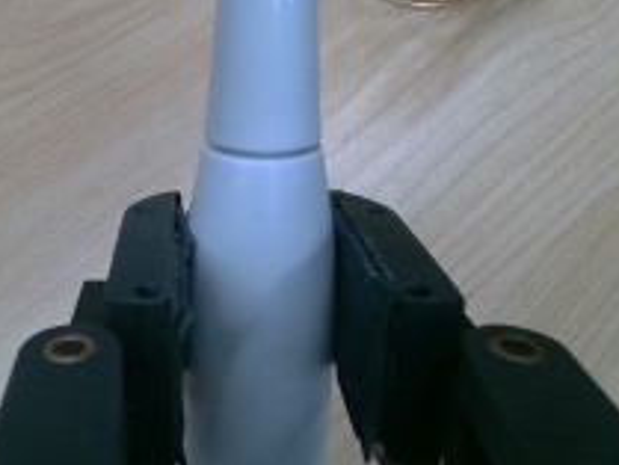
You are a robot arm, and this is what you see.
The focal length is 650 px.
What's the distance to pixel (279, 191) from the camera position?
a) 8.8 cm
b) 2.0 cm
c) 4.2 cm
a
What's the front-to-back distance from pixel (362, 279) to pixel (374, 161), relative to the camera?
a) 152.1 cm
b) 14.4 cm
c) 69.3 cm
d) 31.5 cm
b
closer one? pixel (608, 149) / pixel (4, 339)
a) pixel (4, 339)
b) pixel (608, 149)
a
